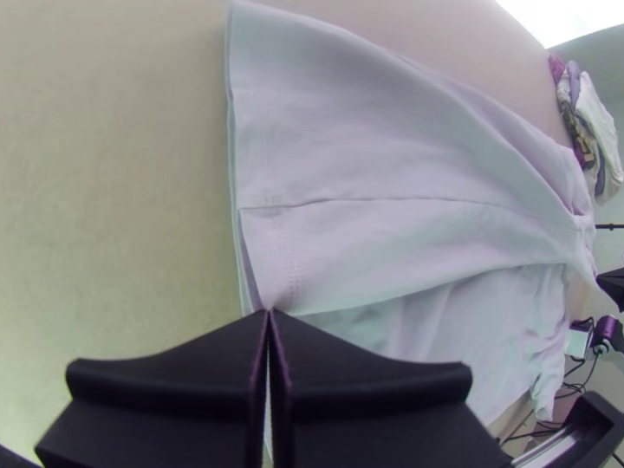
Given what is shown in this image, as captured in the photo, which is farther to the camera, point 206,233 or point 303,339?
point 206,233

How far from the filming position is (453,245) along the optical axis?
0.21 meters

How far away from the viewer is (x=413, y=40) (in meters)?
0.22

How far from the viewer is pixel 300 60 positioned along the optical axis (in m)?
0.16

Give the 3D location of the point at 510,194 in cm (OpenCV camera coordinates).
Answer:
(19.5, -3.8, 24.3)

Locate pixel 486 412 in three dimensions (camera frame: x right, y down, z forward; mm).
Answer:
(221, 209, 268)

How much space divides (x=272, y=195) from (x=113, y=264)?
0.09 meters

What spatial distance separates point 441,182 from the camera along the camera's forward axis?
20.7 centimetres

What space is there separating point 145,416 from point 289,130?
6.16 inches

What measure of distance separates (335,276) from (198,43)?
16.0 cm

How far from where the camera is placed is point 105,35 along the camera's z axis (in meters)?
0.12

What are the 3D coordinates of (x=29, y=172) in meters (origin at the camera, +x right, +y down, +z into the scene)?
(-0.150, -0.035, 0.104)

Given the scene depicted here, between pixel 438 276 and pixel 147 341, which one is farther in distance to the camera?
pixel 438 276

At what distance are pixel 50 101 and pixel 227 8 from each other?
0.13 m

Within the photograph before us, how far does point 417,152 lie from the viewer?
20.0cm

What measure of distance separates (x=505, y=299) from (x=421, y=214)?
0.571 feet

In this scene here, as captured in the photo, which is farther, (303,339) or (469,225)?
(469,225)

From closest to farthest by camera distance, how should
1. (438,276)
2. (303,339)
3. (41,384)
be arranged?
(303,339) → (41,384) → (438,276)

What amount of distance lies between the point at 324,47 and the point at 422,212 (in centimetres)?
12.6

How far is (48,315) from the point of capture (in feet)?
0.35

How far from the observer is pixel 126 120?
129mm

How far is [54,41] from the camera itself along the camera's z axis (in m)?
0.10

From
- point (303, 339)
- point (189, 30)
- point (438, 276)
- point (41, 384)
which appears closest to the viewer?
point (303, 339)
